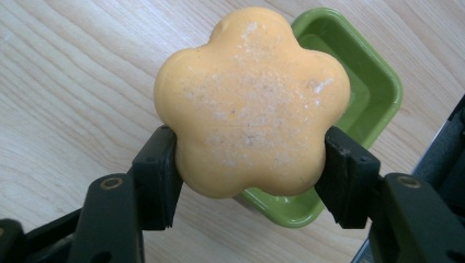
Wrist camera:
1. Relative to the yellow flower-shaped soap, is the green dish at (325, 33) on the left or the right in the image?
right
2. On screen, is the yellow flower-shaped soap positioned down or up compared with the green dish at (325, 33)?
down
3. Can you confirm whether the yellow flower-shaped soap is wider than 10 cm?
no
